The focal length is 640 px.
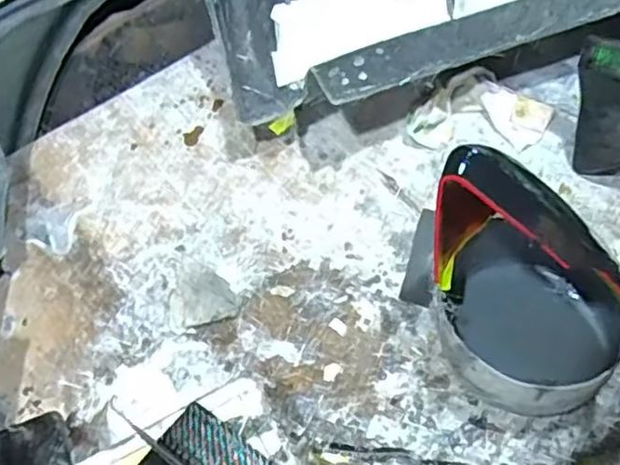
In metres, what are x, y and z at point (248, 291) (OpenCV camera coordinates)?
(-0.069, 0.066, 0.724)

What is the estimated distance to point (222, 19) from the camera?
31.00 inches

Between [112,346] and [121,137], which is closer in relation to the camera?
[112,346]

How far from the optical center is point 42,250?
29.85 inches

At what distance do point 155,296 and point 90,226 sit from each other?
0.408 ft

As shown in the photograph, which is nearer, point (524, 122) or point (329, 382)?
point (329, 382)

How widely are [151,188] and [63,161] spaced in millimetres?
128

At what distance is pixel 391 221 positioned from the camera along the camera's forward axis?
0.752 m

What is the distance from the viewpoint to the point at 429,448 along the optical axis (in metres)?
0.620

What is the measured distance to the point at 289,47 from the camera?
0.748m

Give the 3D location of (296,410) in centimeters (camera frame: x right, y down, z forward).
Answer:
(-1.3, 18.2, 65.8)

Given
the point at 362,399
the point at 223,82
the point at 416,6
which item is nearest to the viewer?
the point at 362,399

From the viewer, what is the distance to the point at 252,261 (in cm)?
73.9

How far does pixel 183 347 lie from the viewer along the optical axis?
70.3cm

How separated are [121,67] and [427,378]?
1194mm

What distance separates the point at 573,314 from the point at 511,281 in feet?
0.230

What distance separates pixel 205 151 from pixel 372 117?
21.4 cm

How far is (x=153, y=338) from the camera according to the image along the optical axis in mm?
708

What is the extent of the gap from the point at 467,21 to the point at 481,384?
41.2cm

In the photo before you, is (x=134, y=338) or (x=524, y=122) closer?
(x=134, y=338)

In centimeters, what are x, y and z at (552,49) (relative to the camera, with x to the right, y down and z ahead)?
(30.8, -23.2, 80.5)

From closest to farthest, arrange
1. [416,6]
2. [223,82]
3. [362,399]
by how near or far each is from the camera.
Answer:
[362,399] → [416,6] → [223,82]

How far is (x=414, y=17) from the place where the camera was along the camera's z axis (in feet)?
2.532
